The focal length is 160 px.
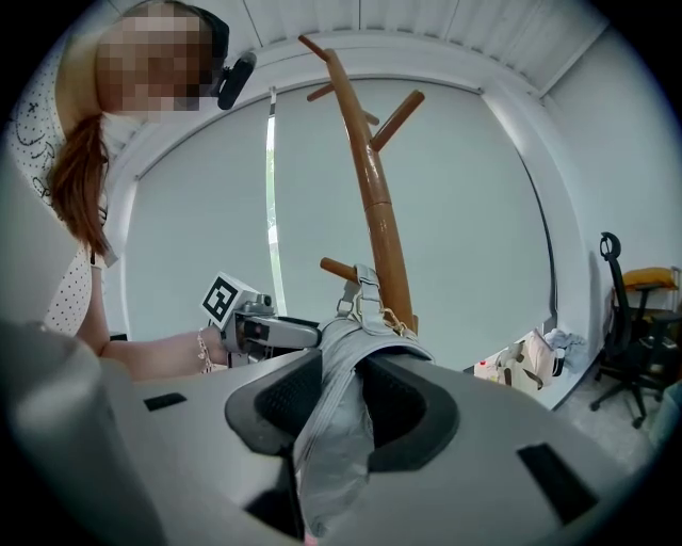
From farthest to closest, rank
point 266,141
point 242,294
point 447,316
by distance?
point 266,141 → point 447,316 → point 242,294

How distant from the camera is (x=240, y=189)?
2.339ft

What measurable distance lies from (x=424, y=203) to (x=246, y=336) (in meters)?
0.805

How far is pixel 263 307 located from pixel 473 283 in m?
0.851

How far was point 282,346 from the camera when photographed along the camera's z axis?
0.615 ft

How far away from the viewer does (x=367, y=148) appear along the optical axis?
0.165 metres

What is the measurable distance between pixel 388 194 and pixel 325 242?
1.708ft

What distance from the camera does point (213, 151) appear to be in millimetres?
744

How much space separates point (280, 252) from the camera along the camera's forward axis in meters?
0.679

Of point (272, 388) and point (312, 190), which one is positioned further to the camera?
point (312, 190)

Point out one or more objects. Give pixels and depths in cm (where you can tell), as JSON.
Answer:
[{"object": "handle", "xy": [364, 287]}, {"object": "peg", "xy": [338, 270], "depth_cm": 19.8}]

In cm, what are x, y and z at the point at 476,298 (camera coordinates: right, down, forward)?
(64.9, 12.9, 63.7)

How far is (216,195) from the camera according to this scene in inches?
28.44

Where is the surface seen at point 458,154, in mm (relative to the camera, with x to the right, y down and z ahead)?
(662, -665, 672)

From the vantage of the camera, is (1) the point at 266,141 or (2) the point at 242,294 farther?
(1) the point at 266,141

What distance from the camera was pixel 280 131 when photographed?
0.720 meters

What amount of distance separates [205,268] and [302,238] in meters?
0.569

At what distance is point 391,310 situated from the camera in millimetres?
153
